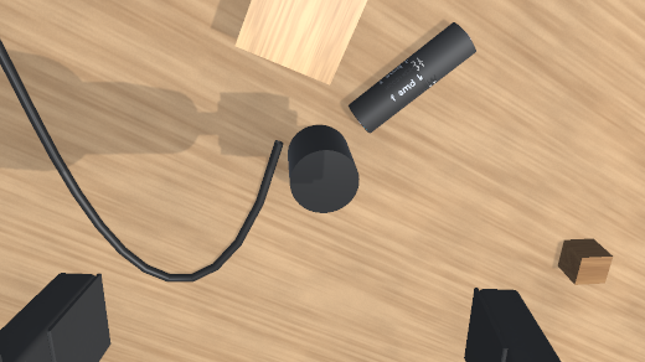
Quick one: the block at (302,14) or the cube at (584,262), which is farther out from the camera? Looks like the cube.
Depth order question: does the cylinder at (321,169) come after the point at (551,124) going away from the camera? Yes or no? No
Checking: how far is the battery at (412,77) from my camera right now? About 23.0 cm.
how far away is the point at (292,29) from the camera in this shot 19.2 cm.
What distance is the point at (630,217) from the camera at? Close to 30.0 cm.
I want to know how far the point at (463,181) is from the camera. Roughly 27.7 cm.
